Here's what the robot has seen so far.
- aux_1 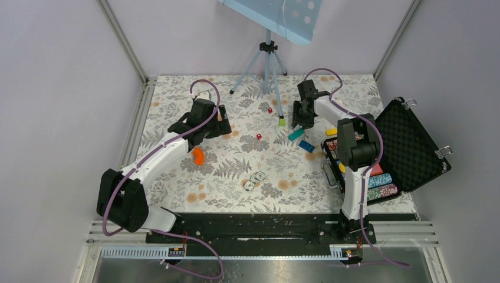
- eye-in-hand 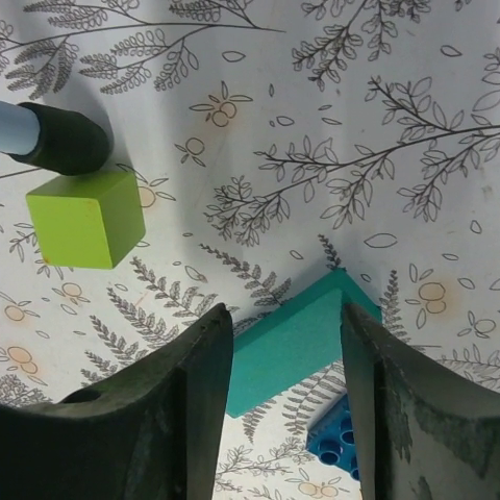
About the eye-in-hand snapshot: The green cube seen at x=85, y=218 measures 0.034 m across.
